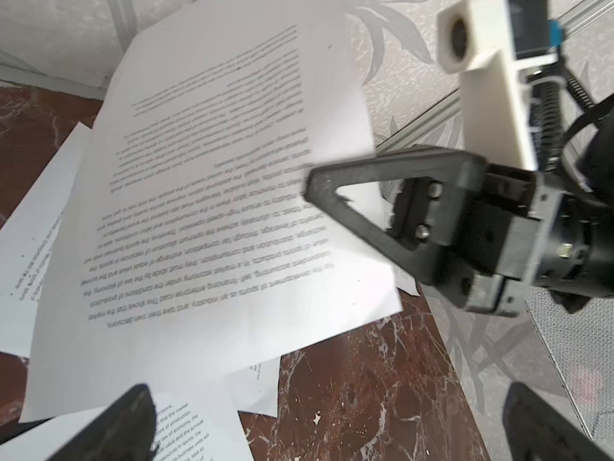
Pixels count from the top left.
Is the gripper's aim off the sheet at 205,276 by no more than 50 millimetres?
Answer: no
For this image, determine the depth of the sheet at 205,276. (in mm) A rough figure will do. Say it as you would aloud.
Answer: one hundred eighty-six millimetres
